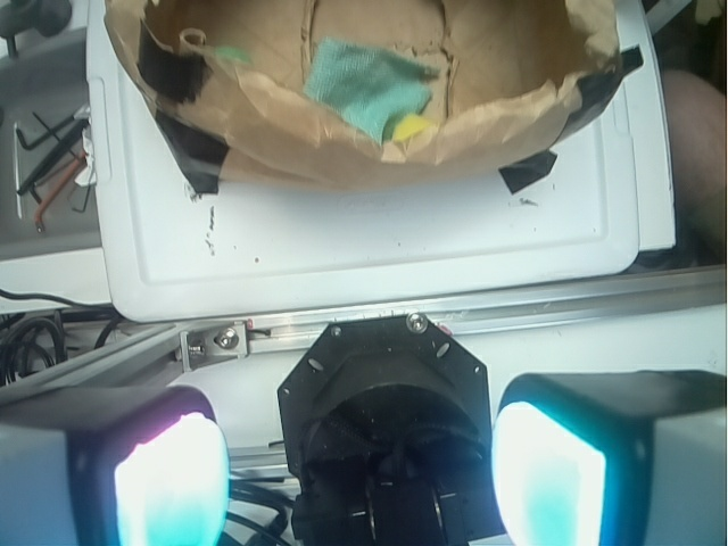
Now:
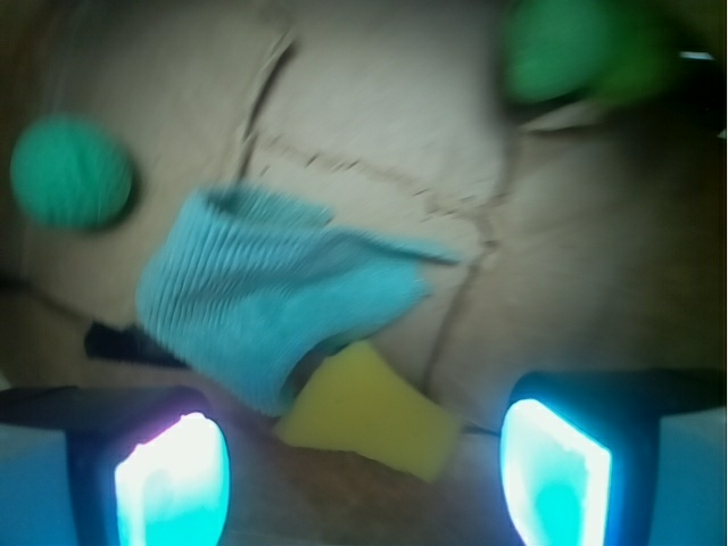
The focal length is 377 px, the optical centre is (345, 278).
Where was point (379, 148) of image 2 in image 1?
[379, 34]
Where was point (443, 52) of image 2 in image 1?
out of view
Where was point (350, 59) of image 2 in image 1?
out of view
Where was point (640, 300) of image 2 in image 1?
[536, 56]
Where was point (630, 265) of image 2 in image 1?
[523, 41]
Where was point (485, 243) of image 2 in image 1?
[449, 60]
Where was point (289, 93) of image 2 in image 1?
[325, 26]
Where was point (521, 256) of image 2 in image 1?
[468, 59]
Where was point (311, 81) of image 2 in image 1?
[334, 16]
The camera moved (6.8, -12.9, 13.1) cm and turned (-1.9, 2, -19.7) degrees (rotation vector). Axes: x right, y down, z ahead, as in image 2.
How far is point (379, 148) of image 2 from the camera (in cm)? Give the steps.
Match in image 1: (379, 34)
Lens distortion: too large to triangulate
Depth ≈ 15.2 cm
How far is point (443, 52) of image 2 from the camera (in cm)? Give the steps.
Match in image 1: out of view, so can't triangulate
Depth ≈ 14.5 cm
